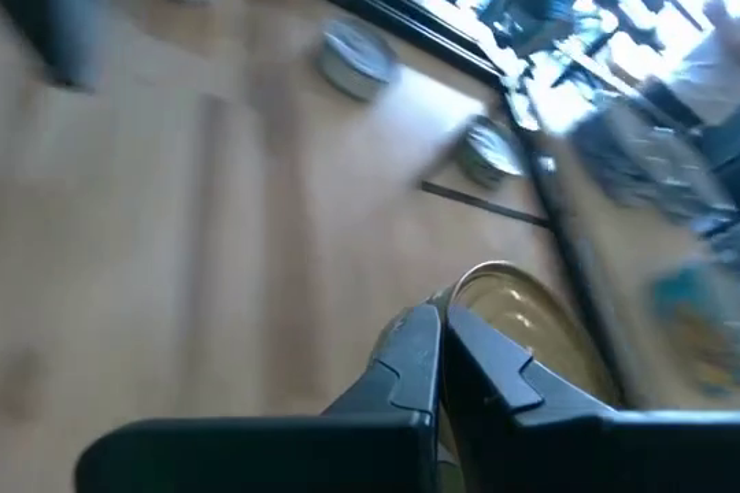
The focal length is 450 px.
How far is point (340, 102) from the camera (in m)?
0.437
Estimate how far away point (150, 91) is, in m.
0.311
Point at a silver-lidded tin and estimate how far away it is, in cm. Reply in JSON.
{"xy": [356, 59], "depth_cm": 43.1}
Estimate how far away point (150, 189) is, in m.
0.276
